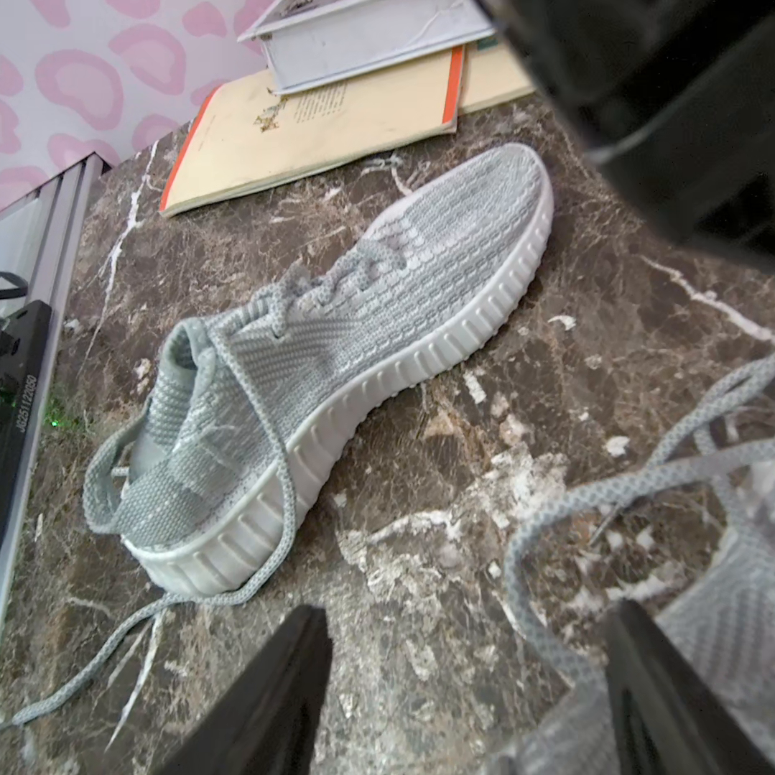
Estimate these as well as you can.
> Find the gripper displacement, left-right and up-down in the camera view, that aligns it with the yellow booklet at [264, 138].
16.0 centimeters left, then 6.1 centimeters up.
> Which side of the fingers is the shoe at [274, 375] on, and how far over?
7.3 centimeters left.
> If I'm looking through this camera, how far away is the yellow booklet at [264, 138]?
Approx. 38.9 centimeters.
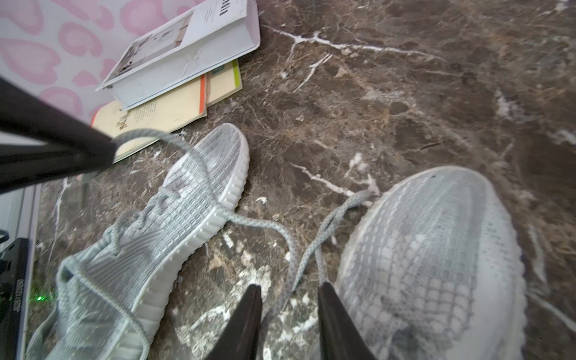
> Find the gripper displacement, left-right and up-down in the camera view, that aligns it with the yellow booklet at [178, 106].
17.1 centimeters left, then 4.3 centimeters up.
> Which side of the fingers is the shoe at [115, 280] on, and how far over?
13.2 centimeters left.
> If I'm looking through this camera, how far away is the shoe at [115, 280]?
Approx. 15.4 centimeters.
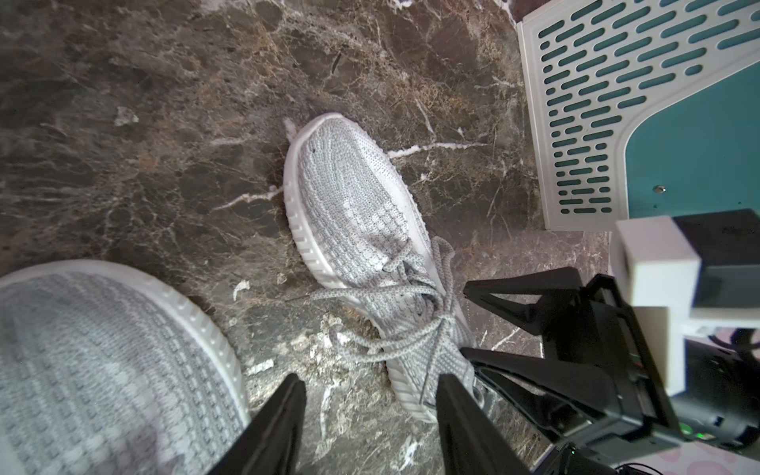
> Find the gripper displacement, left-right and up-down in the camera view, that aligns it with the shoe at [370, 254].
0.0 centimeters left, then 0.2 centimeters up.
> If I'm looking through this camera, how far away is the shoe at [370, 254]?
Approx. 16.9 centimeters.
